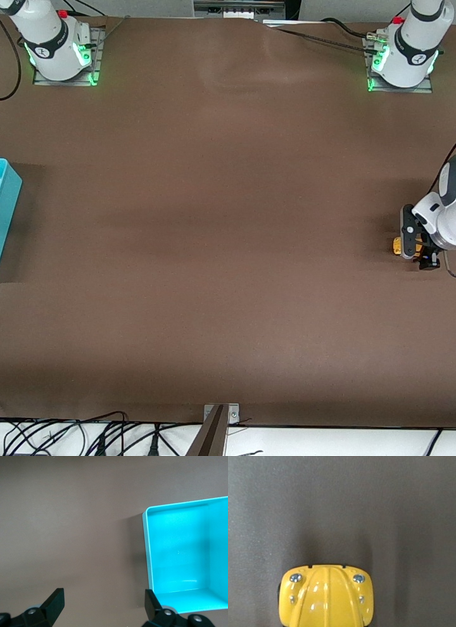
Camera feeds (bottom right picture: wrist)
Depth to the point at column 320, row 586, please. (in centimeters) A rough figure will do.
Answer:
13 centimeters
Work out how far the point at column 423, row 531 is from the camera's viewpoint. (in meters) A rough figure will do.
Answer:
0.16 meters
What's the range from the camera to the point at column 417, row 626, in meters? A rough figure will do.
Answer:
0.17 meters
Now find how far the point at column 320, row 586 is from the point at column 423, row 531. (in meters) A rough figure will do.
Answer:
0.07 meters
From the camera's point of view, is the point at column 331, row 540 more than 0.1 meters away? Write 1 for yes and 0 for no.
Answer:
1
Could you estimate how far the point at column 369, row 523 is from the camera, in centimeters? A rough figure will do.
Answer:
16 centimeters
